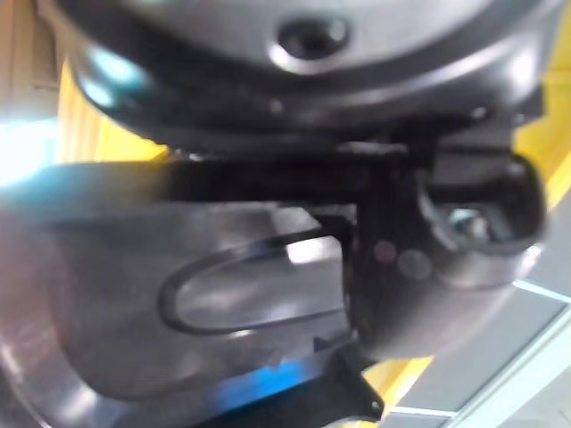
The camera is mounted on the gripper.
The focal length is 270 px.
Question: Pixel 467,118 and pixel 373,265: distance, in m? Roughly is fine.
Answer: 0.04 m

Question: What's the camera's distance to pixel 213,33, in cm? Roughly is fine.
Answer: 4 cm

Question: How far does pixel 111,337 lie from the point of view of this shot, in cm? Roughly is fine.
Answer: 7 cm

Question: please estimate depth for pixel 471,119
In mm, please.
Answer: 51 mm

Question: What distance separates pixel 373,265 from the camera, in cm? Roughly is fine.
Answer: 6 cm

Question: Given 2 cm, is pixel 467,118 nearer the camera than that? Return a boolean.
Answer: False

